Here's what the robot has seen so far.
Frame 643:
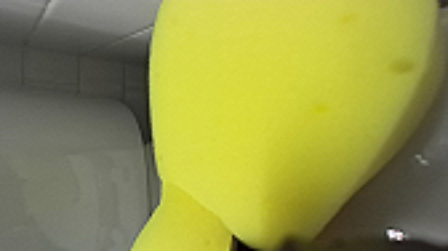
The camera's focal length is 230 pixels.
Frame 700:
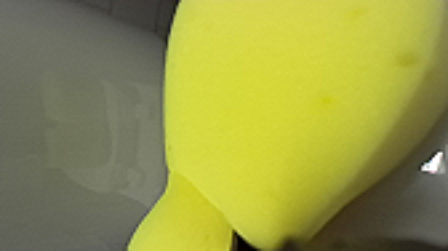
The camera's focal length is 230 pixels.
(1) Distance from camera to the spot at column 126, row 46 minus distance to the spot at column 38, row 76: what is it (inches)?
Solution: Looks like 1.9 inches.
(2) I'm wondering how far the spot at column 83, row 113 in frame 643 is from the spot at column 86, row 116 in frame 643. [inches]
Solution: Around 0.2 inches.
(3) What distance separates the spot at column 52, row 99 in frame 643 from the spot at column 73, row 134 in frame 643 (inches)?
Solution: It comes to 2.2 inches.
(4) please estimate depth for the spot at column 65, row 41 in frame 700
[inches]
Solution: 9.8 inches, roughly.
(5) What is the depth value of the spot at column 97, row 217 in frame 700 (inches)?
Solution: The depth is 11.6 inches.
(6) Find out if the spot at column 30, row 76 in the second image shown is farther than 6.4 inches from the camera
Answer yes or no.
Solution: yes
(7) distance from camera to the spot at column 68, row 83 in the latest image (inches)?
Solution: I'd estimate 10.0 inches.
